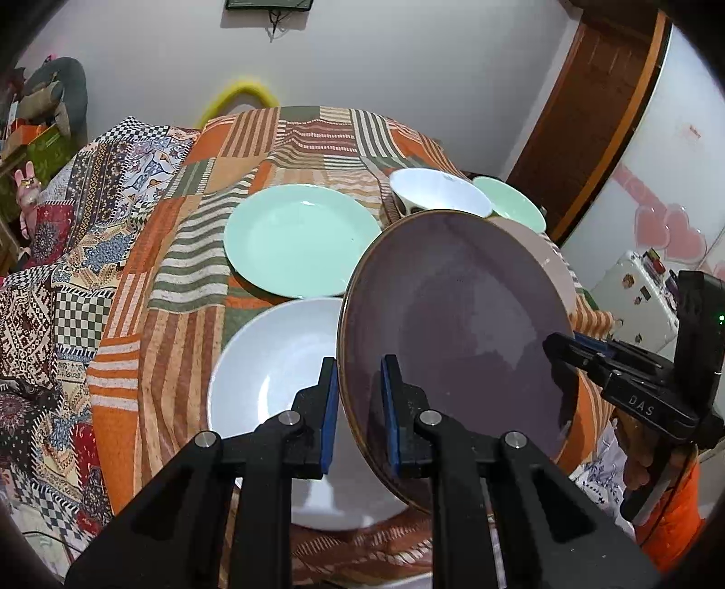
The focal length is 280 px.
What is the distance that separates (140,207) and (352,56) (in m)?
1.272

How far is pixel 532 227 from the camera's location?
39.7 centimetres

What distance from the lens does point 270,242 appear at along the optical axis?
0.296 m

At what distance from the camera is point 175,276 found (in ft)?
0.837

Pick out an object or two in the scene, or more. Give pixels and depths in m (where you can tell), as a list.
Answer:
- purple plate (458, 326): 0.163 m
- white appliance (635, 295)
- patterned bedspread (67, 272)
- white plate (272, 358): 0.213 m
- wooden door (590, 113)
- mint plate (301, 240): 0.310 m

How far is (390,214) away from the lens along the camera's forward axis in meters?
0.356

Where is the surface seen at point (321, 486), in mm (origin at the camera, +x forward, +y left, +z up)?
(163, 29, -137)

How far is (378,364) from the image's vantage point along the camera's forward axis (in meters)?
0.127

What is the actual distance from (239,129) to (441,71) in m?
1.386

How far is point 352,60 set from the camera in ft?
3.495

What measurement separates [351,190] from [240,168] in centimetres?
25.7

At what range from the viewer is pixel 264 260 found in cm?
27.8

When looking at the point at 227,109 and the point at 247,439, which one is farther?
the point at 227,109

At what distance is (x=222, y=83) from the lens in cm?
92.5

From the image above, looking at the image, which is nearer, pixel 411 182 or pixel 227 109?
pixel 411 182

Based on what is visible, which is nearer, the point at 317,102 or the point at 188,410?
the point at 188,410

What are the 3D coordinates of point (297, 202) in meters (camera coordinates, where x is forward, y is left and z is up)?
(0.342, 0.084, 0.120)

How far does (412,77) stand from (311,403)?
1.740 m
